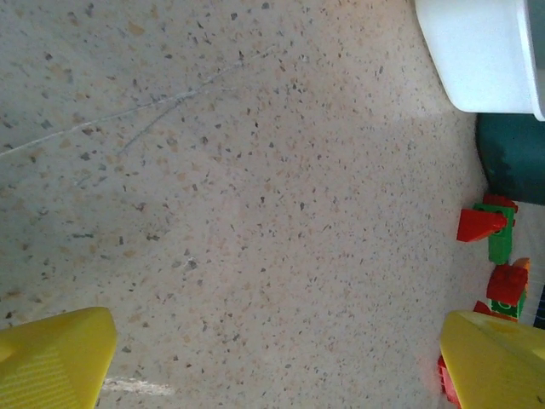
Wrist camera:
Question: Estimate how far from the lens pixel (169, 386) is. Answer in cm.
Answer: 14.1 cm

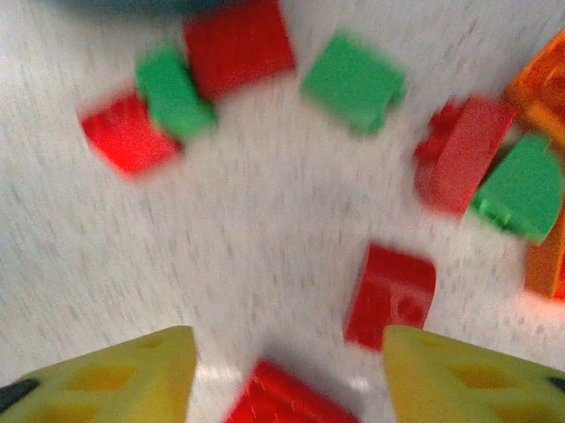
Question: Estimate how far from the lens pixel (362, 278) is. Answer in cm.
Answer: 16.1 cm

